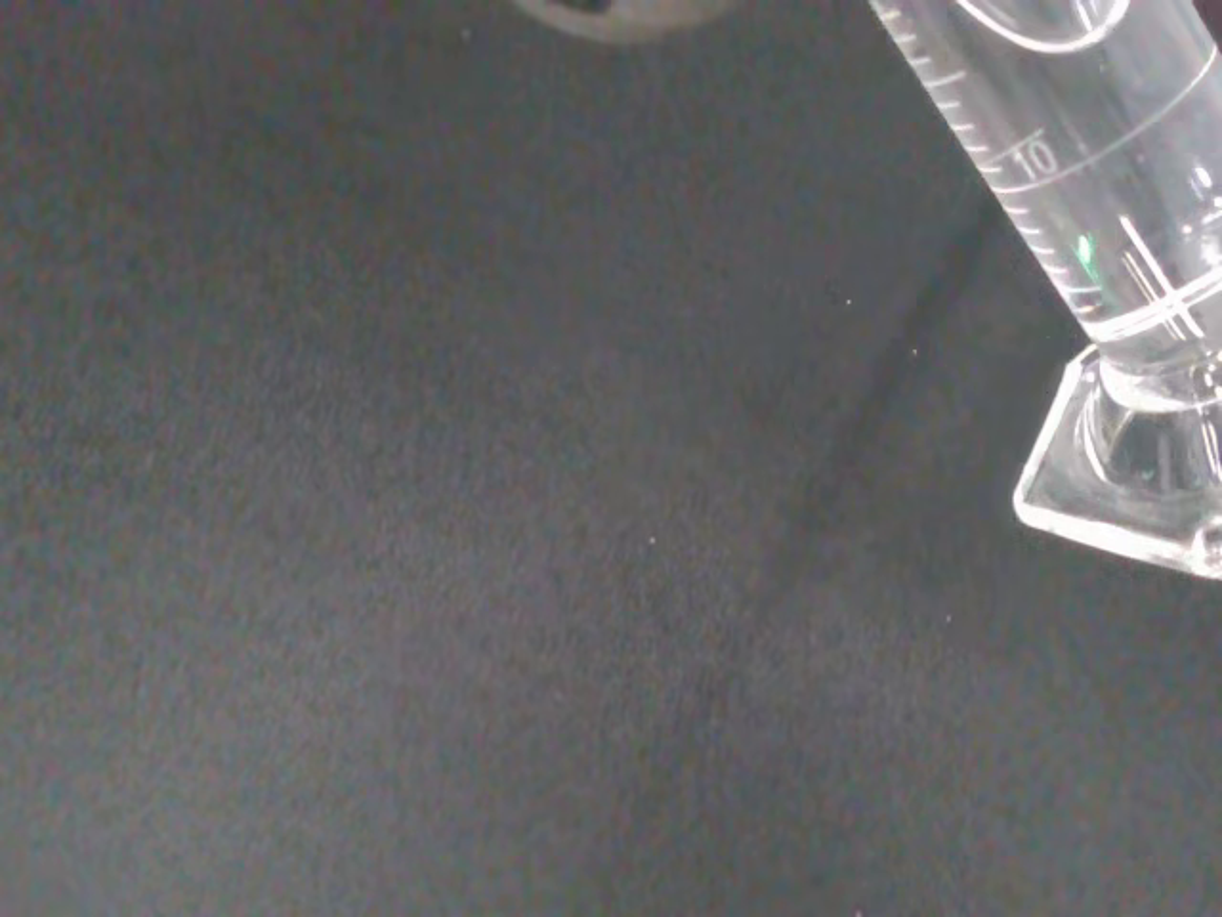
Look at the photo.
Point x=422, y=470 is 0 in above the table.
